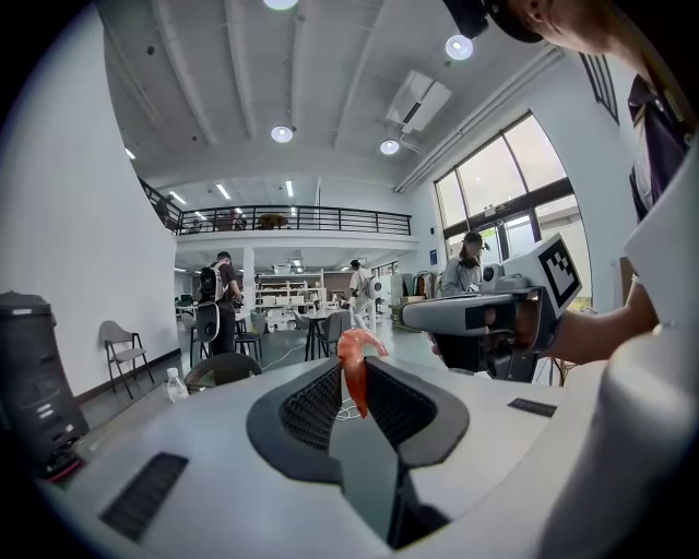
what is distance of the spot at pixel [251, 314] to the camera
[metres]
Approx. 3.679 metres
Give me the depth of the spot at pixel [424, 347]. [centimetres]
Approx. 265.6 centimetres
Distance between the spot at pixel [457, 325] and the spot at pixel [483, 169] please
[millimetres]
Approx. 5009 millimetres
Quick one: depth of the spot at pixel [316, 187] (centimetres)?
Approx. 596.7 centimetres
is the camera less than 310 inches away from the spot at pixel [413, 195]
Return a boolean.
True
